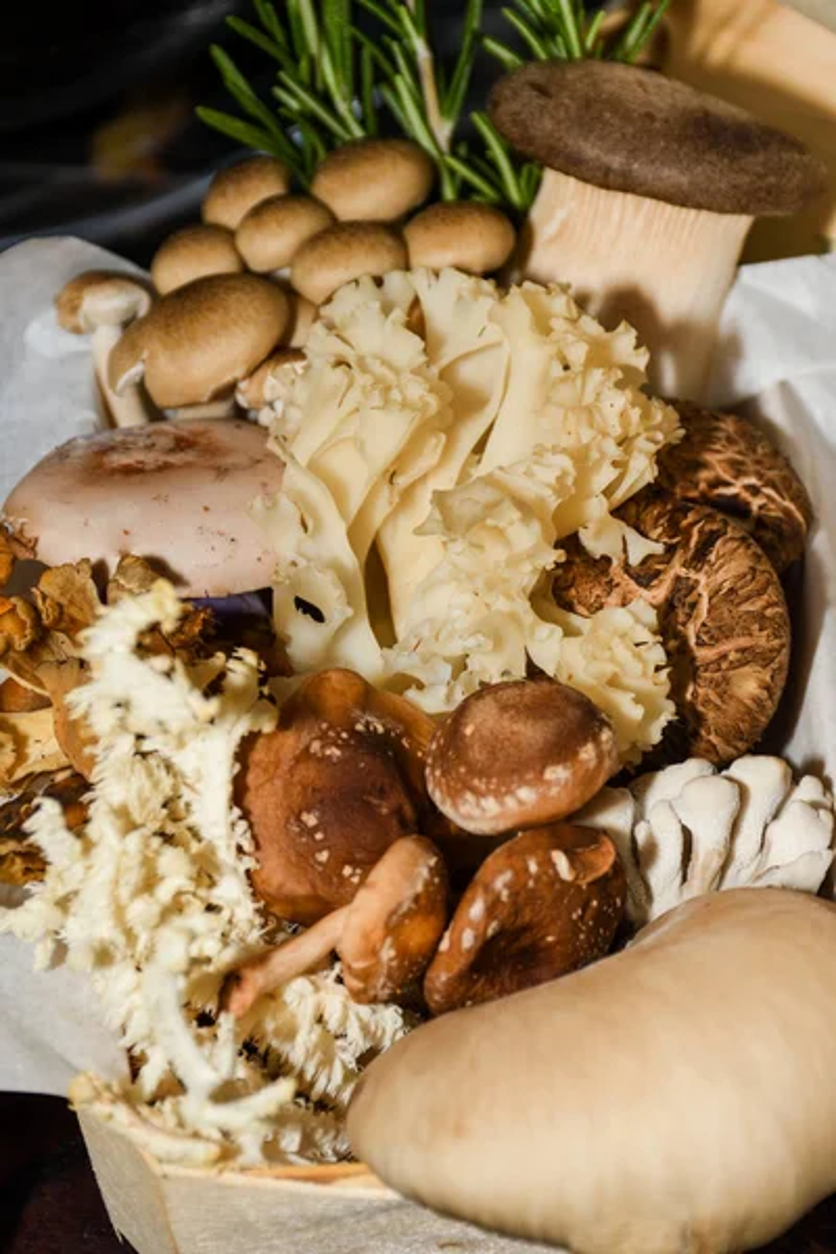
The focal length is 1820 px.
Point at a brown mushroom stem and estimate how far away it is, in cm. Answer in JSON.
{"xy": [638, 268], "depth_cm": 42.3}
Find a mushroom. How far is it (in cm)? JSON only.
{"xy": [644, 197], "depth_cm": 40.0}
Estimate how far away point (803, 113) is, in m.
0.47
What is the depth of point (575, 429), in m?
0.35
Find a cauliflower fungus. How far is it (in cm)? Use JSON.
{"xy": [467, 492], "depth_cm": 34.9}
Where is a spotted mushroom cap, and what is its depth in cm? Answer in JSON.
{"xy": [697, 621], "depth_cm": 36.9}
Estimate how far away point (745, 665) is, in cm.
36.5
